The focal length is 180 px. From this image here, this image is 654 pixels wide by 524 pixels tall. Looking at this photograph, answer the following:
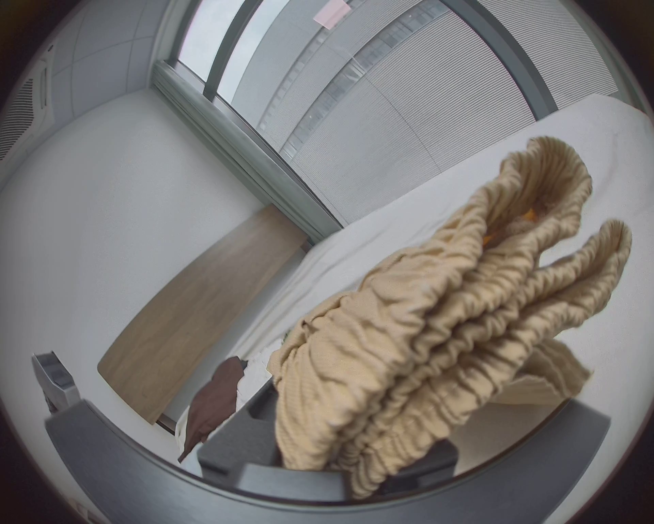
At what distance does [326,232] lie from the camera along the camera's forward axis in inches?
48.23

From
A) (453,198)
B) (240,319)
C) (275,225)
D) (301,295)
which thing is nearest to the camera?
(453,198)

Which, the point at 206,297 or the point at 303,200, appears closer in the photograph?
the point at 206,297

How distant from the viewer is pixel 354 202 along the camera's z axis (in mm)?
1092

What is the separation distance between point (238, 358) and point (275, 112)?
4.495 ft

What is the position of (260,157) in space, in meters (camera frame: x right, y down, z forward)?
(-0.434, -0.683, 1.009)

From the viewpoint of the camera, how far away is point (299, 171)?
1.142 meters

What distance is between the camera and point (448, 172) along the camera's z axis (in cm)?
58.0

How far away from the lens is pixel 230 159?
3.588ft

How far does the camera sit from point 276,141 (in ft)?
3.490

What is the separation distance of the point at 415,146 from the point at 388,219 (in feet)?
1.509

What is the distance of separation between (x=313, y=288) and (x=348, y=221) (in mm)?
683

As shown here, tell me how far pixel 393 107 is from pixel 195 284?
1351 mm

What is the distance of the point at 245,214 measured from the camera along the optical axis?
3.884ft

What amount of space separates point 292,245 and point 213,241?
0.525m

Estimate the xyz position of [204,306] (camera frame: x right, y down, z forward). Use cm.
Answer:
(-63.2, 22.5, 78.7)

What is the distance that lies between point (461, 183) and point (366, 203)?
0.648 meters

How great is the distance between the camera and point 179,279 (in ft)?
2.473

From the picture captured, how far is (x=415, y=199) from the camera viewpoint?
633 mm

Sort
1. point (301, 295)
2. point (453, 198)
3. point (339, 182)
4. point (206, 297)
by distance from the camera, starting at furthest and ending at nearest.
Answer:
point (339, 182), point (206, 297), point (301, 295), point (453, 198)

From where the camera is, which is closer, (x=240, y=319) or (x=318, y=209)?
(x=240, y=319)

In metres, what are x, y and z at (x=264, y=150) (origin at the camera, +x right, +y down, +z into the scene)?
(-0.430, -0.782, 1.067)

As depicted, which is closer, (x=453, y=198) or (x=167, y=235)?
(x=453, y=198)
